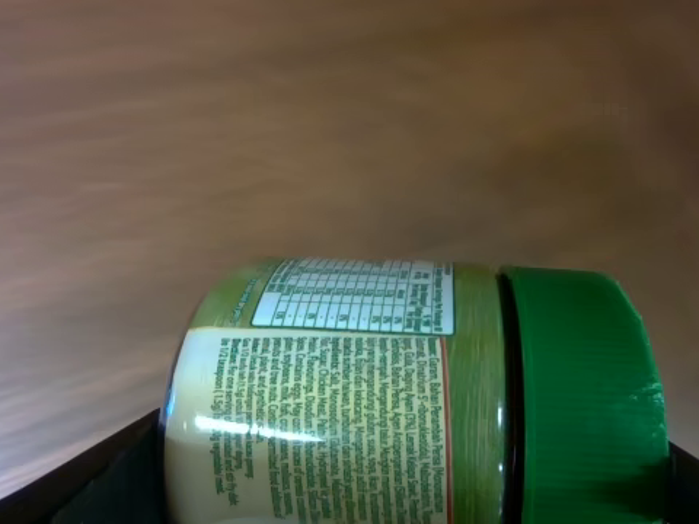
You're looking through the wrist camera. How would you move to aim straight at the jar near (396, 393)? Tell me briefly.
Shift 1 millimetre right and 23 millimetres up.
